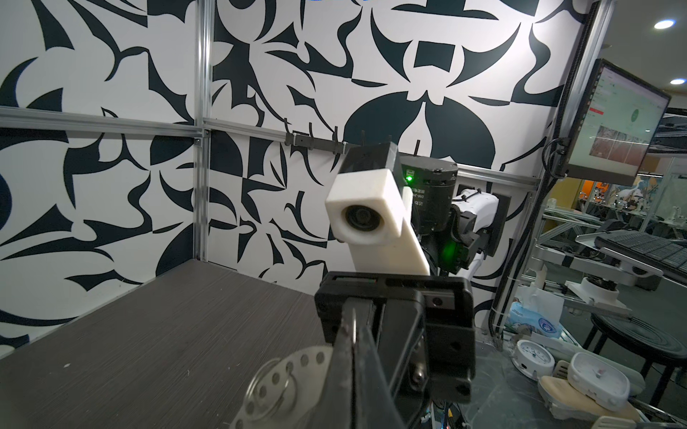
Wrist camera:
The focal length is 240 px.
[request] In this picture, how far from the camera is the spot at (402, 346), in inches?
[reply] It's roughly 4.7 in from the lens.
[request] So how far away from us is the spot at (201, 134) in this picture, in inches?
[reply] Depth: 30.9 in.
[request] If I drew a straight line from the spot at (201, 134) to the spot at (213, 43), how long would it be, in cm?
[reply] approx 26.7 cm
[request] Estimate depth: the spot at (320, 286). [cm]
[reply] The spot at (320, 286) sits about 16.5 cm away.
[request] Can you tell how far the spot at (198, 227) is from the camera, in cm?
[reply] The depth is 86.0 cm.
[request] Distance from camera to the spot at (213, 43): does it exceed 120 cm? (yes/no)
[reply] no
